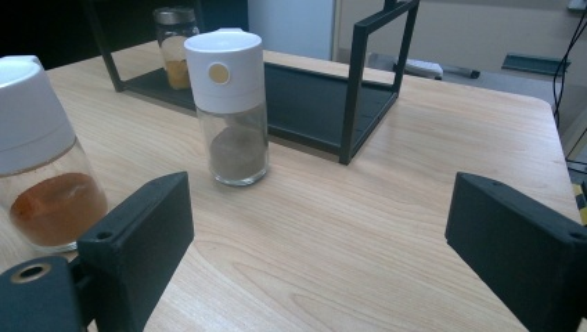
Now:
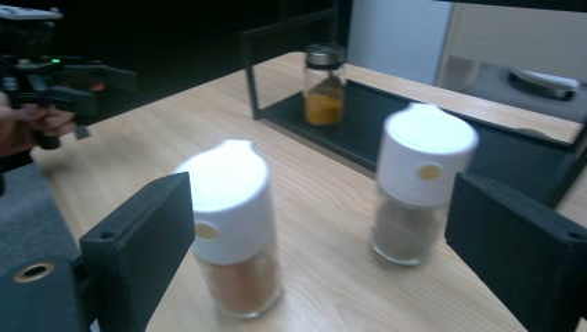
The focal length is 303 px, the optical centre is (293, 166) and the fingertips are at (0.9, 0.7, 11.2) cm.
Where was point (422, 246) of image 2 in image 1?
[250, 162]
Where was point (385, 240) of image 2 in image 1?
[218, 163]
